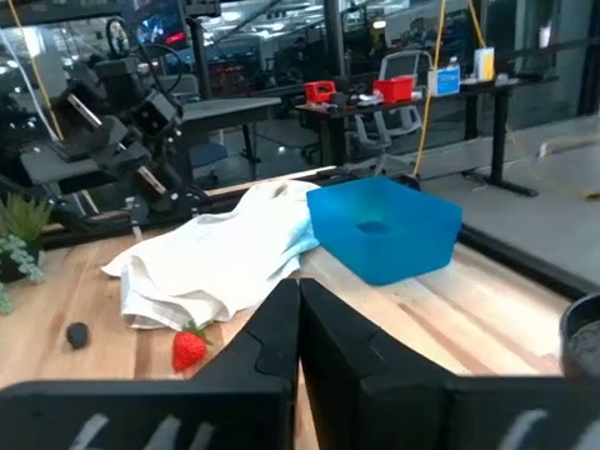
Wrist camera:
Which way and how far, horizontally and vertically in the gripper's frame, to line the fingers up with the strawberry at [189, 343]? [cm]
left: 7.7 cm; down: 17.2 cm
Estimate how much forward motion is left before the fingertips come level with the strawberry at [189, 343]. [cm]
20.8 cm
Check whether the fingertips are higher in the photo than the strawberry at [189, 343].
yes
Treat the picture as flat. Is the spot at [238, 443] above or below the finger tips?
below
